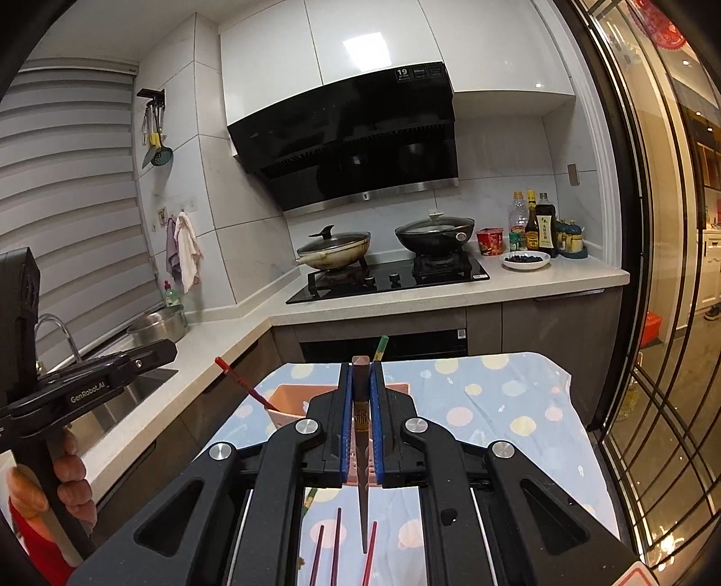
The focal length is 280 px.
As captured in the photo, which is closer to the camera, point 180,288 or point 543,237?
point 543,237

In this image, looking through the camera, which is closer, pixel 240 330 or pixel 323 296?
pixel 240 330

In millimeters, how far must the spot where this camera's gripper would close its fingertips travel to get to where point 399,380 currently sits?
462

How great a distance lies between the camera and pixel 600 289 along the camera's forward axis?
690mm

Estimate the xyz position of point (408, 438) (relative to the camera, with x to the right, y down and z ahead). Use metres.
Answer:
(0.013, 0.038, 0.071)

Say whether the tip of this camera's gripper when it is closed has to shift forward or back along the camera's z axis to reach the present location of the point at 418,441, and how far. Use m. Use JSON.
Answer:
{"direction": "back", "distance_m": 0.061}

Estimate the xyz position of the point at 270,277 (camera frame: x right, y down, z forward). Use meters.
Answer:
(-0.432, -0.119, 1.264)

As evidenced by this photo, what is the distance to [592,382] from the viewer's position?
81.4cm

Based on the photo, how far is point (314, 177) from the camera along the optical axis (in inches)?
47.70

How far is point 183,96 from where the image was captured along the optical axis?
0.728 meters

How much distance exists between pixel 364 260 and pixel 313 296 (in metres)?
0.341

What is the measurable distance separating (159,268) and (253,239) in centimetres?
49.2

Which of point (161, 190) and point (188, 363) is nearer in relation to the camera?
point (188, 363)

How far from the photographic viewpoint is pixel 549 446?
0.315 metres

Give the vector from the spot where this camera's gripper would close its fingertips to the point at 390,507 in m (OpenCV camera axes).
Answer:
(0.036, 0.237, 0.170)

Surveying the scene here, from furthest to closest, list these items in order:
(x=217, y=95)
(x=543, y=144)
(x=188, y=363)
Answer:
(x=543, y=144), (x=217, y=95), (x=188, y=363)

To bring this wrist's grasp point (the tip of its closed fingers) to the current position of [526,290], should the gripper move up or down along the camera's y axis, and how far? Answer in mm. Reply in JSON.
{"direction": "up", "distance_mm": 74}

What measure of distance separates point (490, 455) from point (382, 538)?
1.044 ft

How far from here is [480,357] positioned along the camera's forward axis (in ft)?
1.886

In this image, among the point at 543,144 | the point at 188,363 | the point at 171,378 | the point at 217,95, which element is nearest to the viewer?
the point at 171,378

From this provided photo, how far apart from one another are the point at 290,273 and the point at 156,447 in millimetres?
1112

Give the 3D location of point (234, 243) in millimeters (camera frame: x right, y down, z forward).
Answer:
(-513, -240, 1021)

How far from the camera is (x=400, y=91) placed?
781 mm

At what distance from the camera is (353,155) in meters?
1.117

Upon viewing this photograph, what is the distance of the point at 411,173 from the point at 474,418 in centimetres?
107.6

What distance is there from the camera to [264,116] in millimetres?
882

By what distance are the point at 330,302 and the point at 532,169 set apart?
1.173 m
